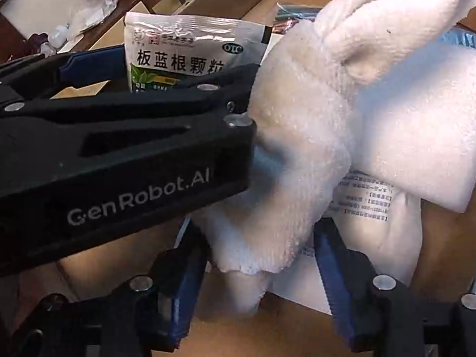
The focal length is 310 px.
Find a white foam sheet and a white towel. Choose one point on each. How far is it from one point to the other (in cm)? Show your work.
White foam sheet: pixel (424, 120), depth ≈ 10.0 cm
White towel: pixel (410, 0), depth ≈ 7.2 cm
Offset across the image ≈ 3.6 cm
Depth offset = 10.0 - 7.2 = 2.8 cm
Total distance = sqrt(offset across the image^2 + depth offset^2) = sqrt(3.6^2 + 2.8^2) = 4.6 cm
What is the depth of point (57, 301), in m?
0.07
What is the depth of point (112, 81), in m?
0.17
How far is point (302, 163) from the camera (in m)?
0.09
